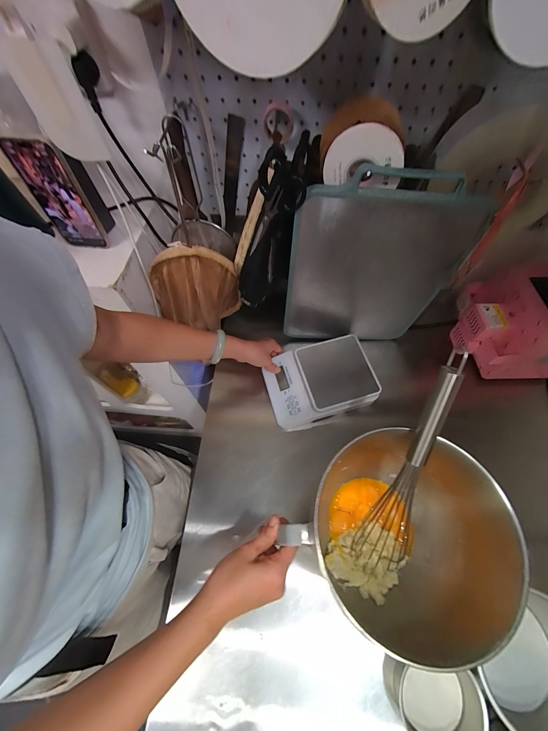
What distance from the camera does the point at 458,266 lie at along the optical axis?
0.468 m

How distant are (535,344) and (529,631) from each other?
464 millimetres

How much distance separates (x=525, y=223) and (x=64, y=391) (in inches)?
26.73

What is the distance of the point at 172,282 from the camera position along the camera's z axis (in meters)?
0.568

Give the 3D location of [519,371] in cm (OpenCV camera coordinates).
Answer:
(52.0, 1.2, 57.1)

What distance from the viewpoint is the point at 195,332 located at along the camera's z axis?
1.596 ft

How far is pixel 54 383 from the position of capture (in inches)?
9.17

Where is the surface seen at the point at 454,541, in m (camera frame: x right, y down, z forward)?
(0.265, 0.258, 0.398)

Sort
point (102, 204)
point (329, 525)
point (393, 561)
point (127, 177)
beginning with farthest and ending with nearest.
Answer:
point (127, 177) > point (102, 204) > point (329, 525) > point (393, 561)

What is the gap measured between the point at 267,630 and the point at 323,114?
2.054m

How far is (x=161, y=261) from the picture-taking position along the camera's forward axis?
1.781ft

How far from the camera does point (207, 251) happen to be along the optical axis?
0.515 metres

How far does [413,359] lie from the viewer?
693 millimetres

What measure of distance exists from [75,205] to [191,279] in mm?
202

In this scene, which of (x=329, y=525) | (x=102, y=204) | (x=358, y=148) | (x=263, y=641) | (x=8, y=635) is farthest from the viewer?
(x=263, y=641)

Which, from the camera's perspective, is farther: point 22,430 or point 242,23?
point 242,23

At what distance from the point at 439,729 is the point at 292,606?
1481 mm

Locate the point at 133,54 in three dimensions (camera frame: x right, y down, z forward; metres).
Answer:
(-0.204, -0.456, 0.424)

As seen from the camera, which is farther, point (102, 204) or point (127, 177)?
point (127, 177)

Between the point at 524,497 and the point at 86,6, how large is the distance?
112.6 cm

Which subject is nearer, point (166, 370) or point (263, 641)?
point (166, 370)

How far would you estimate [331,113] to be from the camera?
43.6 cm

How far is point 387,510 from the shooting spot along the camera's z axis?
45.9cm
